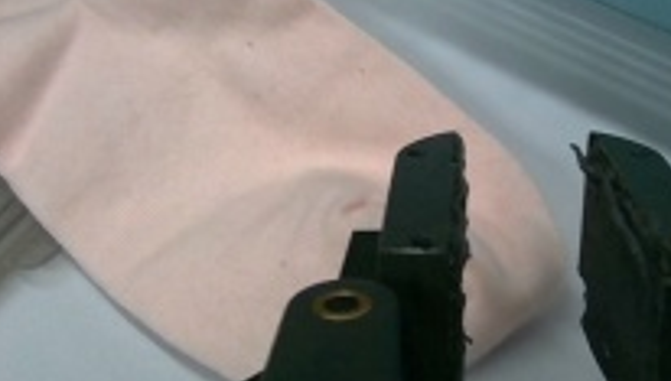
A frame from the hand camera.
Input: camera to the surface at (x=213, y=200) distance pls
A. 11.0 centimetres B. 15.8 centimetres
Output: B.
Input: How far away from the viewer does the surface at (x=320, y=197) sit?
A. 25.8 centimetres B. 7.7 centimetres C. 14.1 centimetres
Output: C.
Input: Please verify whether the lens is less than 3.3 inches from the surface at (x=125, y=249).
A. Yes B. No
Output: B.
